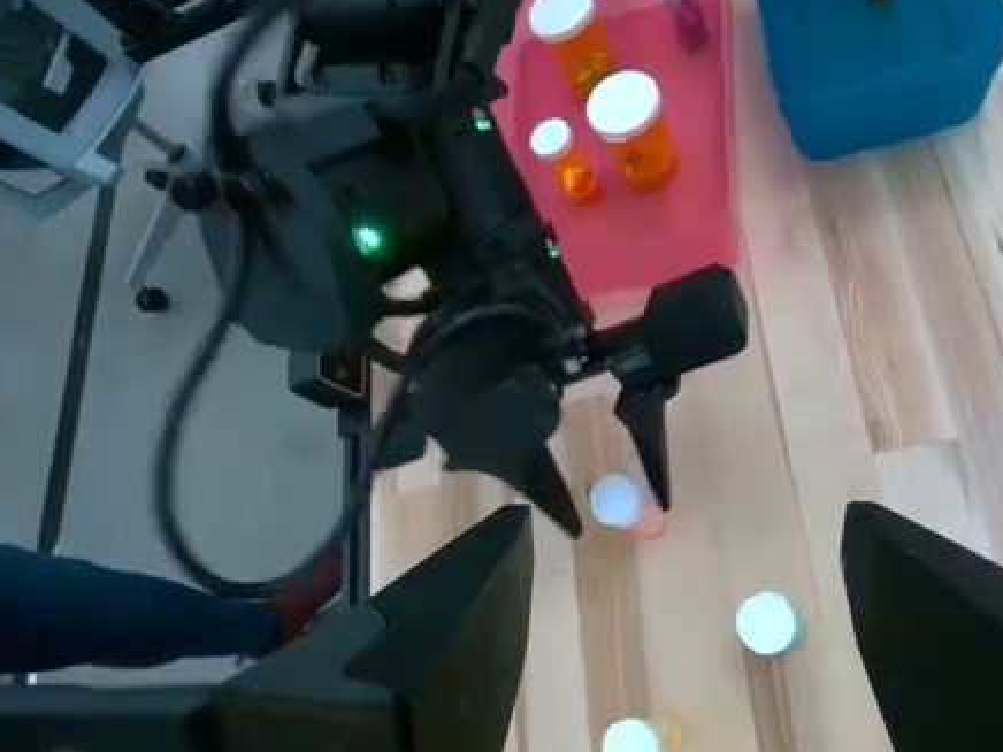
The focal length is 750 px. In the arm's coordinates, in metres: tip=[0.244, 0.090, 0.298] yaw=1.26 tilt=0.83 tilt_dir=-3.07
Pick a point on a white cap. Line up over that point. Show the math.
White cap: pixel (624, 102)
Going straight down, the gripper lands at: (857, 666)
Gap right in the picture ≈ -0.092 m
Gap up in the picture ≈ 0.321 m
Picture right, in the arm's axes = (cos(yaw), sin(yaw)) = (cos(1.26), sin(1.26)) = (0.306, 0.952)
Picture up, in the arm's axes = (-sin(yaw), cos(yaw)) = (-0.952, 0.306)
Move = gap right * picture right + gap up * picture up = -0.092 * (0.306, 0.952) + 0.321 * (-0.952, 0.306) = (-0.334, 0.011) m
Goal = tip + move = (0.244, 0.090) + (-0.334, 0.011) = (-0.090, 0.101) m
Length of the move = sqrt((-0.334)^2 + 0.011^2) = 0.334 m
Lined up before the move (within 0.02 m)? 0.334 >= 0.02, so no
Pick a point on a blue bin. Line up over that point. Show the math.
Blue bin: pixel (925, 70)
Going straight down, the gripper lands at: (857, 666)
Gap right in the picture ≈ 0.076 m
Gap up in the picture ≈ 0.297 m
Picture right, in the arm's axes = (cos(yaw), sin(yaw)) = (cos(1.26), sin(1.26)) = (0.306, 0.952)
Picture up, in the arm's axes = (-sin(yaw), cos(yaw)) = (-0.952, 0.306)
Move = gap right * picture right + gap up * picture up = 0.076 * (0.306, 0.952) + 0.297 * (-0.952, 0.306) = (-0.259, 0.163) m
Goal = tip + move = (0.244, 0.090) + (-0.259, 0.163) = (-0.015, 0.253) m
Length of the move = sqrt((-0.259)^2 + 0.163^2) = 0.306 m
Lined up before the move (within 0.02 m)? 0.306 >= 0.02, so no
